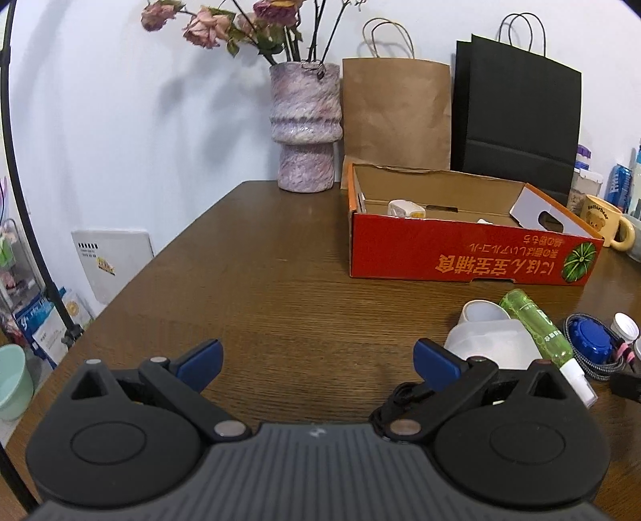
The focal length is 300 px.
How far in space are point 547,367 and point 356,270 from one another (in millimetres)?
225

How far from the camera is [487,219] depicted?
0.454 metres

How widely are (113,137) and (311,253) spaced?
724mm

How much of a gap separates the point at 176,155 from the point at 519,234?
726 mm

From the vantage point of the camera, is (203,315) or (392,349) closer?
(392,349)

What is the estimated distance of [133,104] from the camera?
1.905 ft

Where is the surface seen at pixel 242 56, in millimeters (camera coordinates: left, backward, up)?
(164, -510, 453)

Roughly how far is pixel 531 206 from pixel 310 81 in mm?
424

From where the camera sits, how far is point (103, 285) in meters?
0.927

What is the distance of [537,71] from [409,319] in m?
0.514

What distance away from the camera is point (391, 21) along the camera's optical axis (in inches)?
15.89

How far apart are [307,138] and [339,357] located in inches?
15.08

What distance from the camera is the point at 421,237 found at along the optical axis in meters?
0.266

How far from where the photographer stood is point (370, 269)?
293 millimetres

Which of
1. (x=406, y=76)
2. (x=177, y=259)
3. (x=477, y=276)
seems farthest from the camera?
(x=406, y=76)

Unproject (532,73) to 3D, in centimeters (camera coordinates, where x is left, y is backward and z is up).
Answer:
(-38.1, -34.4, 34.8)

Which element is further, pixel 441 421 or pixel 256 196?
pixel 256 196

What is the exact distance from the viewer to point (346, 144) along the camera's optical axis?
0.540 m

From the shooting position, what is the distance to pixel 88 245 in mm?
840

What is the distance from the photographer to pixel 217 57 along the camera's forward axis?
51.2 cm

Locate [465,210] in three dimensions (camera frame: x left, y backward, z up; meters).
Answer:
(-0.256, -0.473, 0.101)

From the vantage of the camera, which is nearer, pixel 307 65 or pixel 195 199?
pixel 307 65

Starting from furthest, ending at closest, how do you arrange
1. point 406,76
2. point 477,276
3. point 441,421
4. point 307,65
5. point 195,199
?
point 195,199 > point 406,76 > point 307,65 > point 477,276 > point 441,421
